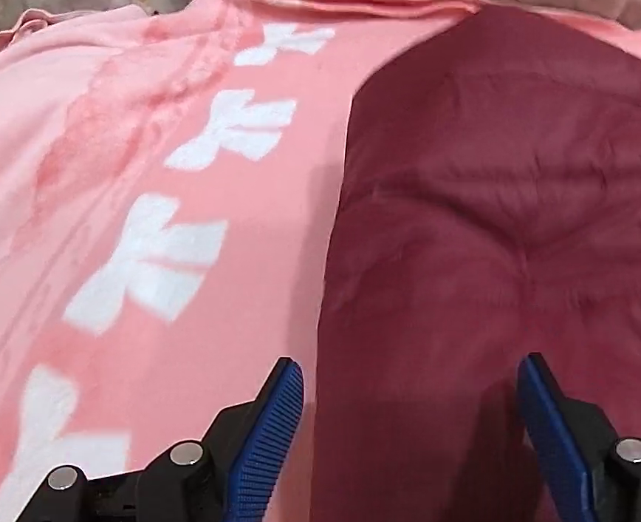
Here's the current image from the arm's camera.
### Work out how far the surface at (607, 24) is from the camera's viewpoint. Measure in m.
0.403 m

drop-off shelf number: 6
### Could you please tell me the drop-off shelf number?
The drop-off shelf number is 6.

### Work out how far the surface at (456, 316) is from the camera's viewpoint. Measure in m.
0.131 m

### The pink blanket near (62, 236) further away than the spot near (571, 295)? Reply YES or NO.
YES

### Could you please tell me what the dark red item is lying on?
The dark red item is lying on a pink cloth with white bow shapes.

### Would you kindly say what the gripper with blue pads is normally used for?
Grasping and holding objects

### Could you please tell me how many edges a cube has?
Twelve edges

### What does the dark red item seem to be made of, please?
It seems to be made of a smooth, padded fabric.

